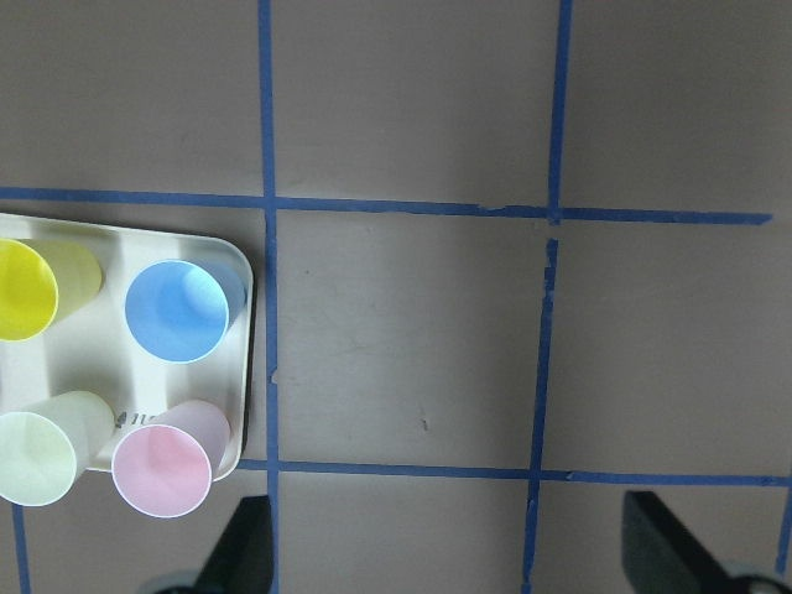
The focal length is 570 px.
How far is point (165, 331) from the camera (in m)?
0.452
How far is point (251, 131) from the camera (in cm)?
45.7
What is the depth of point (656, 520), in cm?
12.8
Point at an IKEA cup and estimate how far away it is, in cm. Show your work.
Pixel: (51, 439)
Endpoints: (56, 396), (56, 499)
Size in pixels = 499 - 396 = 103 px
True size ~ 8.0 cm
Distance = focal length * true size / size in pixels = 570 * 8.0 / 103 = 44.3 cm
